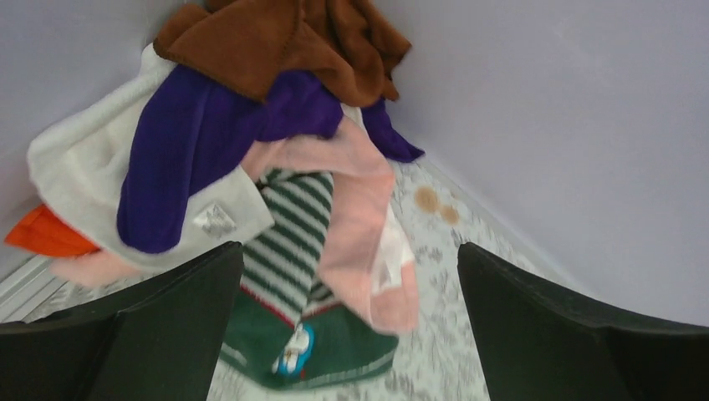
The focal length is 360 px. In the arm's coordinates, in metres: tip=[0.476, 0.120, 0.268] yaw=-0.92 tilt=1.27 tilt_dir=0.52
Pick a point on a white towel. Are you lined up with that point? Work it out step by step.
White towel: pixel (84, 159)
Going straight down, the gripper lands at: (267, 299)
Error right in the picture ≈ -0.149 m
Error up in the picture ≈ 0.091 m
Picture right, in the arm's axes = (cos(yaw), sin(yaw)) = (cos(-0.92), sin(-0.92)) = (0.606, -0.796)
Picture up, in the arm's axes = (-sin(yaw), cos(yaw)) = (0.796, 0.606)
Move = error right * picture right + error up * picture up = -0.149 * (0.606, -0.796) + 0.091 * (0.796, 0.606) = (-0.018, 0.174) m
Target = tip + move = (0.476, 0.120) + (-0.018, 0.174) = (0.458, 0.294) m
Length of the move = sqrt((-0.018)^2 + 0.174^2) = 0.175 m
Lined up (within 0.02 m)? 0.175 >= 0.02, so no
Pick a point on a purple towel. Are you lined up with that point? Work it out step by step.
Purple towel: pixel (192, 142)
Going straight down, the gripper lands at: (267, 299)
Error right in the picture ≈ -0.076 m
Error up in the picture ≈ 0.102 m
Picture right, in the arm's axes = (cos(yaw), sin(yaw)) = (cos(-0.92), sin(-0.92)) = (0.606, -0.796)
Picture up, in the arm's axes = (-sin(yaw), cos(yaw)) = (0.796, 0.606)
Move = error right * picture right + error up * picture up = -0.076 * (0.606, -0.796) + 0.102 * (0.796, 0.606) = (0.035, 0.122) m
Target = tip + move = (0.476, 0.120) + (0.035, 0.122) = (0.511, 0.242) m
Length of the move = sqrt(0.035^2 + 0.122^2) = 0.127 m
Lined up (within 0.02 m)? 0.127 >= 0.02, so no
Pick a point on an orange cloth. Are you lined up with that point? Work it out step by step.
Orange cloth: pixel (45, 235)
Going straight down, the gripper lands at: (267, 299)
Error right in the picture ≈ -0.170 m
Error up in the picture ≈ 0.040 m
Picture right, in the arm's axes = (cos(yaw), sin(yaw)) = (cos(-0.92), sin(-0.92)) = (0.606, -0.796)
Picture up, in the arm's axes = (-sin(yaw), cos(yaw)) = (0.796, 0.606)
Move = error right * picture right + error up * picture up = -0.170 * (0.606, -0.796) + 0.040 * (0.796, 0.606) = (-0.071, 0.160) m
Target = tip + move = (0.476, 0.120) + (-0.071, 0.160) = (0.405, 0.280) m
Length of the move = sqrt((-0.071)^2 + 0.160^2) = 0.175 m
Lined up (within 0.02 m)? 0.175 >= 0.02, so no
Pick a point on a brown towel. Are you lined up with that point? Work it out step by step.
Brown towel: pixel (285, 43)
Going straight down, the gripper lands at: (267, 299)
Error right in the picture ≈ -0.017 m, after correcting for the viewing angle (in raw pixels, the point is right of the landing spot)
Error up in the picture ≈ 0.215 m
Picture right, in the arm's axes = (cos(yaw), sin(yaw)) = (cos(-0.92), sin(-0.92)) = (0.606, -0.796)
Picture up, in the arm's axes = (-sin(yaw), cos(yaw)) = (0.796, 0.606)
Move = error right * picture right + error up * picture up = -0.017 * (0.606, -0.796) + 0.215 * (0.796, 0.606) = (0.161, 0.144) m
Target = tip + move = (0.476, 0.120) + (0.161, 0.144) = (0.637, 0.264) m
Length of the move = sqrt(0.161^2 + 0.144^2) = 0.216 m
Lined up (within 0.02 m)? 0.216 >= 0.02, so no
